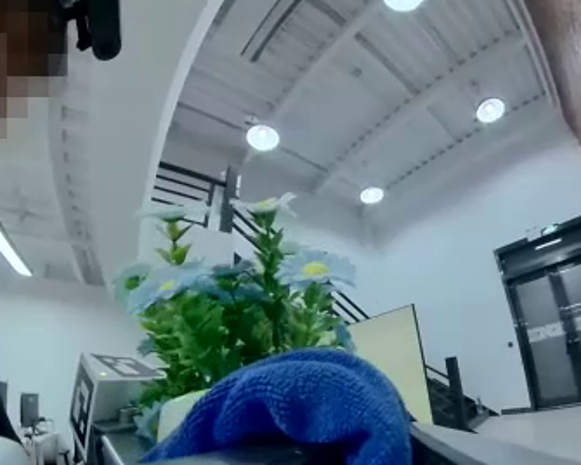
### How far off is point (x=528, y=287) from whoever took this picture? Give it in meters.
3.58

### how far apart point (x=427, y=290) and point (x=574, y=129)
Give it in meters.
4.80

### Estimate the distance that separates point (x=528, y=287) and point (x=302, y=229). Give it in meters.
5.14

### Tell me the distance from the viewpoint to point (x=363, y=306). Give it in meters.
6.21

